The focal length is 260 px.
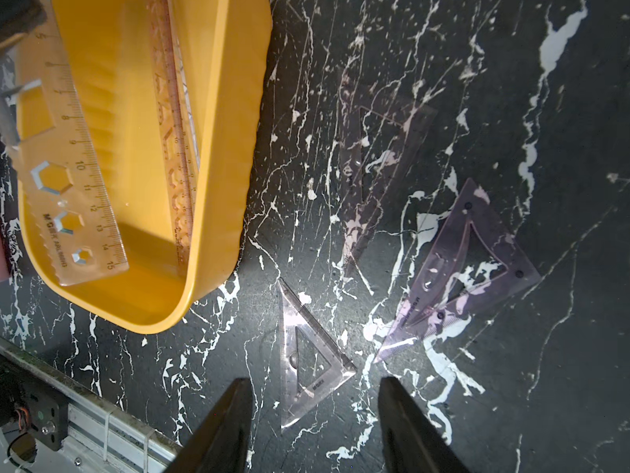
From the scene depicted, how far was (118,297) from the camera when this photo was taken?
0.652 ft

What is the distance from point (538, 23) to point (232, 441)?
226mm

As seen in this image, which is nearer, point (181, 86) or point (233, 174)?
point (233, 174)

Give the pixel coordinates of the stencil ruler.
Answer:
(72, 164)

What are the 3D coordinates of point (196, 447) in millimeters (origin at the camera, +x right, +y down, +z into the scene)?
(-28, 47, 63)

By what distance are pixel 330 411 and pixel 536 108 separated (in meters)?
0.231

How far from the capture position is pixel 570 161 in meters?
0.143

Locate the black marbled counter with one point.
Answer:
(563, 368)

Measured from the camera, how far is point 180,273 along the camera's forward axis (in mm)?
232

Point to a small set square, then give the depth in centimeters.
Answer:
(309, 360), 20.8 centimeters

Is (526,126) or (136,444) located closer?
(526,126)

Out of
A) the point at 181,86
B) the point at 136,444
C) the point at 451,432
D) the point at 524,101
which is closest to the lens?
the point at 524,101

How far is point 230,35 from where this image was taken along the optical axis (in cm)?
13.6

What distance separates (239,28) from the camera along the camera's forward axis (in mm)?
143

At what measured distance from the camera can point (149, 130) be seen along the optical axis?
230 millimetres

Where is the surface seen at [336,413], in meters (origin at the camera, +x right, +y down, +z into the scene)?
(0.017, 0.129, 0.205)

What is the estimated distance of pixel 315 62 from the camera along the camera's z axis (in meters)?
0.183

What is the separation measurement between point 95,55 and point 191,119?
0.090m

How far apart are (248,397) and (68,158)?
19.0 centimetres

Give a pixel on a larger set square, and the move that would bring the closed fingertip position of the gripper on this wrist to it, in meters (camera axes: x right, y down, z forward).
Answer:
[464,270], offset (0.093, -0.031, 0.071)

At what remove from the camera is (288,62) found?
18.9cm
